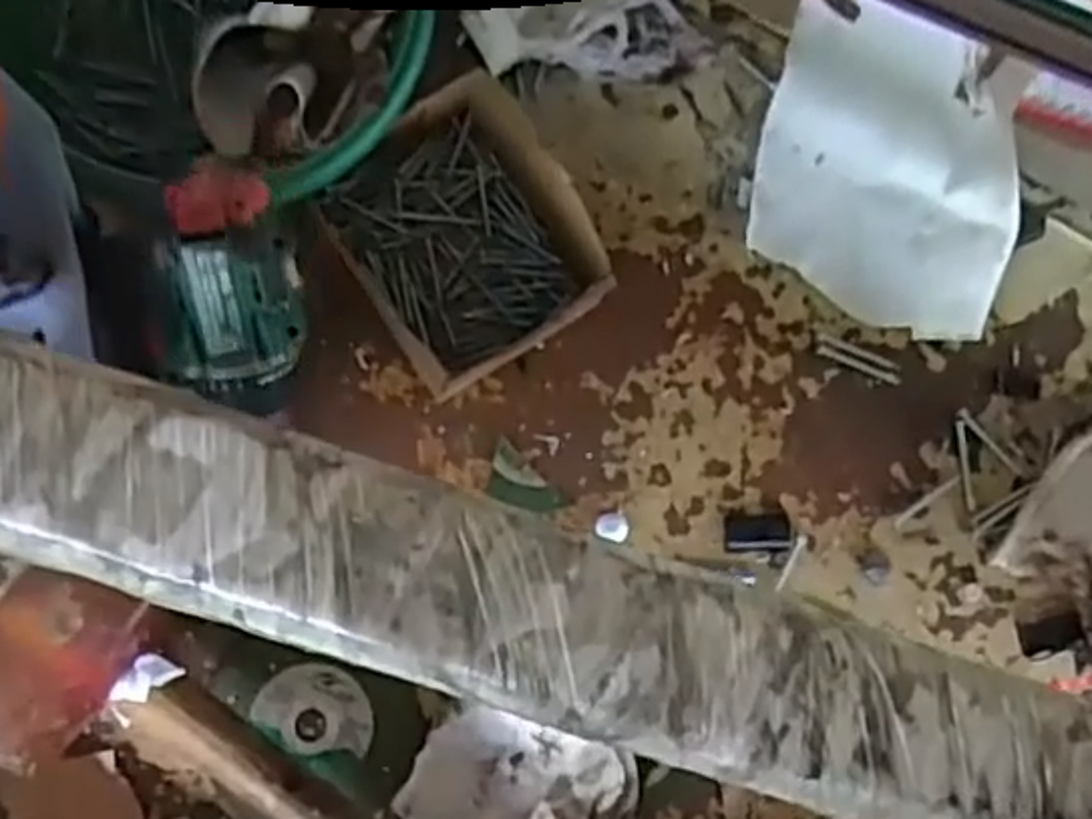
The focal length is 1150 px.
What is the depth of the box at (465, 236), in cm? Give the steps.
Opposite edges: (401, 118), (546, 341)
True size ≈ 13.3 cm
Size in the image = √((546 − 401)² + (341 − 118)²) = 266 px
Distance from the camera = focal length × true size / size in the image = 1150 × 13.3 / 266 = 57.5 cm
